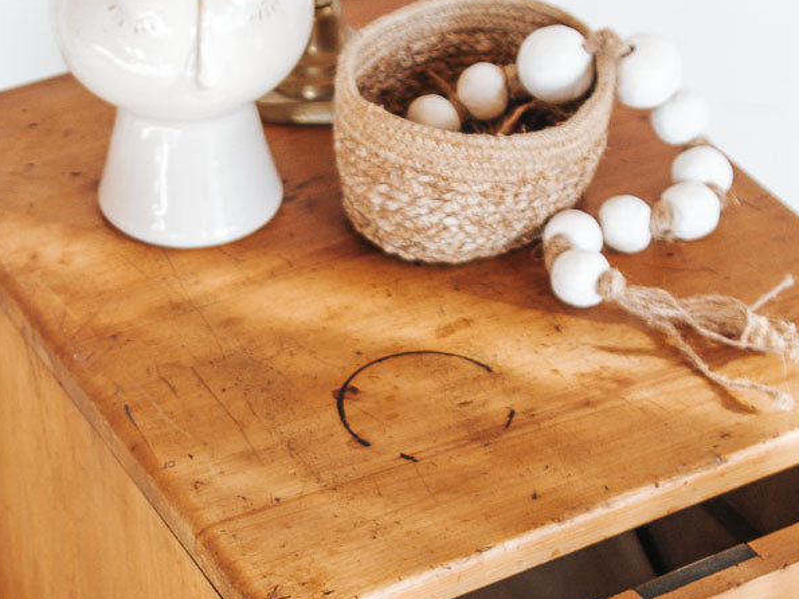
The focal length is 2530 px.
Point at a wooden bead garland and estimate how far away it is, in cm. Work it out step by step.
Position in the image: (668, 220)
Opposite edges: (623, 59), (778, 408)
Size in the image = √((778 - 623)² + (408 - 59)²) = 382 px
Actual size ≈ 16.6 cm
Distance = focal length × actual size / size in the image = 2530 × 16.6 / 382 = 109.9 cm
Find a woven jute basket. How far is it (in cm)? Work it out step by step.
Position in the image: (443, 164)
Opposite edges: (369, 239), (556, 10)
Size in the image = √((556 - 369)² + (239 - 10)²) = 296 px
Actual size ≈ 12.8 cm
Distance = focal length × actual size / size in the image = 2530 × 12.8 / 296 = 109.4 cm
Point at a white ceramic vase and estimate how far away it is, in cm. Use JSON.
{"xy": [184, 55], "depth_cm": 106.3}
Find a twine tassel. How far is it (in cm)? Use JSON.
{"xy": [713, 325], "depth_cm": 108.7}
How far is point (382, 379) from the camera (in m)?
1.07
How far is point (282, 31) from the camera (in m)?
1.08
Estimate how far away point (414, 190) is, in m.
1.08
